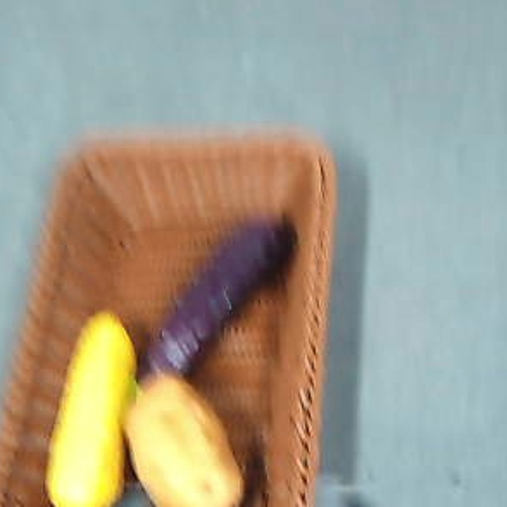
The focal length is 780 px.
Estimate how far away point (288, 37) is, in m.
0.657
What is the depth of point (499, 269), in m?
0.542
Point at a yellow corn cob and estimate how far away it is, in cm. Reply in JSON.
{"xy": [85, 471], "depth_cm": 46.0}
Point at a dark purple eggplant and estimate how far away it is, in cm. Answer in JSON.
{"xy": [261, 244], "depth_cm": 51.4}
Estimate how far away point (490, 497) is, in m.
0.478
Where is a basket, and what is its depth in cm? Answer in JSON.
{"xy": [142, 207], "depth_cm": 57.3}
